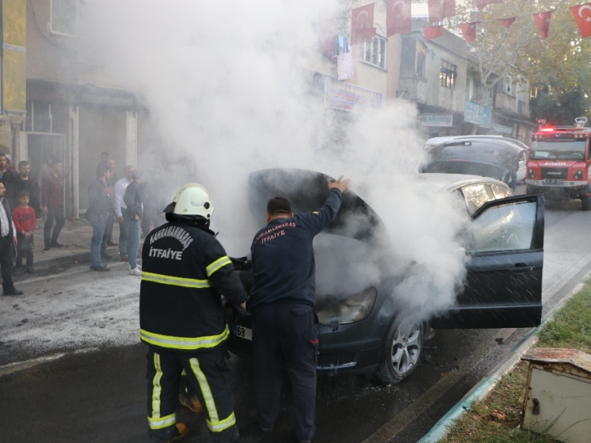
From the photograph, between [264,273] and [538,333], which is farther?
[538,333]

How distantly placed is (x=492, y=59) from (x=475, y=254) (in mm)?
21765

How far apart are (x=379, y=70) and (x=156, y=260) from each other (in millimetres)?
18224

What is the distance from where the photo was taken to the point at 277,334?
3330mm

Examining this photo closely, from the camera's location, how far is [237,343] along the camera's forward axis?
3.90 meters

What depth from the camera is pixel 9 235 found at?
661cm

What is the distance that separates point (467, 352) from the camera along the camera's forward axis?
4.92 metres

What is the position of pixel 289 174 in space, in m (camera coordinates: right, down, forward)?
(-0.05, -0.35, 4.06)

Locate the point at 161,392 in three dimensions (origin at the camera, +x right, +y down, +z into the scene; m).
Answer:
(-0.77, 0.99, 3.14)

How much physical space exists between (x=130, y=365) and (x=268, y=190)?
1.89 metres

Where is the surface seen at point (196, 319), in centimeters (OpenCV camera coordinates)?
(-55, 54, 301)

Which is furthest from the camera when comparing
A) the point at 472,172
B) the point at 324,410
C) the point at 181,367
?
the point at 472,172

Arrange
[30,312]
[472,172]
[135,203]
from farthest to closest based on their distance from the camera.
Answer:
[472,172] → [135,203] → [30,312]

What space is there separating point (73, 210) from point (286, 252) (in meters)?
10.3

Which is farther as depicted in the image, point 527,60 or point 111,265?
point 527,60

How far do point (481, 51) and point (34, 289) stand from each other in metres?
21.4

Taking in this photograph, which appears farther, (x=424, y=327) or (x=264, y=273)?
(x=424, y=327)

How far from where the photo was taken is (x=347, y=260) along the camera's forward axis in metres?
4.41

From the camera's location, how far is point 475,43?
83.1 ft

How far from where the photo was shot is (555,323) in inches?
206

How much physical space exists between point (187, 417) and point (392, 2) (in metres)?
8.82

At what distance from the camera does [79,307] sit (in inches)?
242

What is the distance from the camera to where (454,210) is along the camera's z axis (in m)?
4.83
